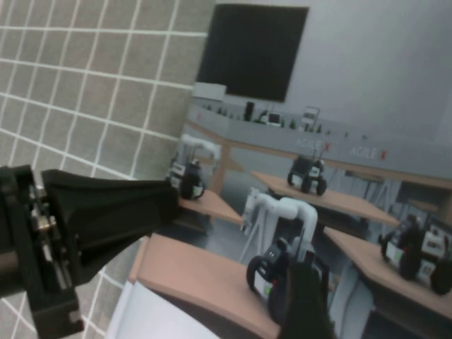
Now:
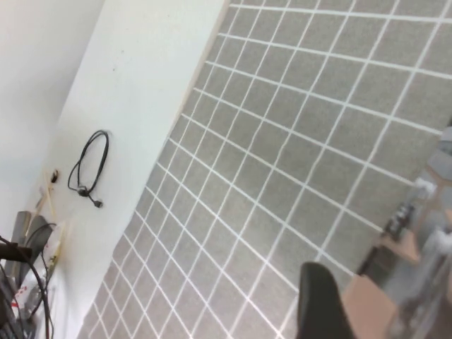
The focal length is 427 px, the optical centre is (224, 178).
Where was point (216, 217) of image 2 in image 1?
hidden
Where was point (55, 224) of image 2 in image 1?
out of view
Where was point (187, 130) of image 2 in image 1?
out of view
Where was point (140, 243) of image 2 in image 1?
out of view
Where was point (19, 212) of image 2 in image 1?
out of view
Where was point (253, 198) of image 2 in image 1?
hidden
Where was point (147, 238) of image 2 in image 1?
out of view
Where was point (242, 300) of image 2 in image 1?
hidden
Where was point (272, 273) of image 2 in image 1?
hidden
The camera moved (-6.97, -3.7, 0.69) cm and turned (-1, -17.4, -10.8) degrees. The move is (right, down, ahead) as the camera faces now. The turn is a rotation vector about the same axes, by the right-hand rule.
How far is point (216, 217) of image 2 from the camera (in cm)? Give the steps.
Same point in image 1: hidden, so can't triangulate
Depth ≈ 47.5 cm
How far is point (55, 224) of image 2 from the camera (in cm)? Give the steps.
Same point in image 1: out of view, so can't triangulate
Depth ≈ 82.7 cm
